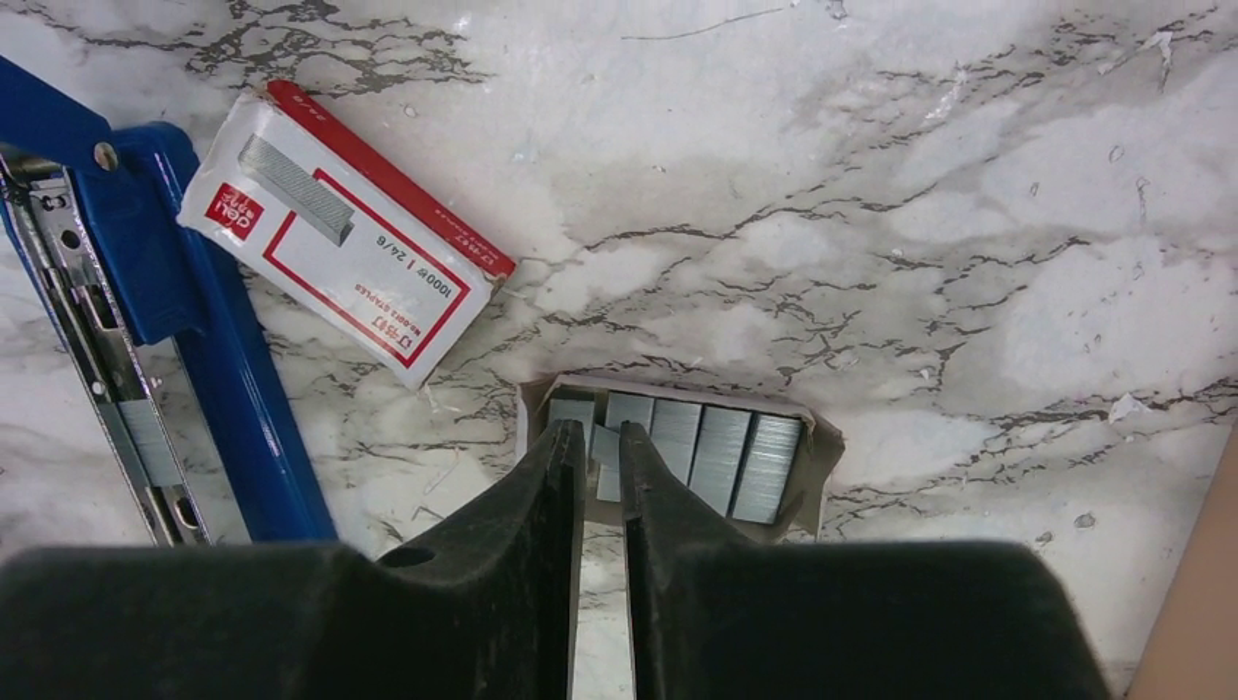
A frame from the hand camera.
### In the real world, how wide is the red-and-white box?
A) 0.077 meters B) 0.039 meters C) 0.020 meters
B) 0.039 meters

### What's your best estimate of how long the red-and-white box is?
A) 0.014 meters B) 0.006 meters C) 0.030 meters D) 0.066 meters
D) 0.066 meters

### The red-and-white box at (298, 197) is how far from the blue stapler at (139, 285)?
A) 0.019 meters B) 0.041 meters
B) 0.041 meters

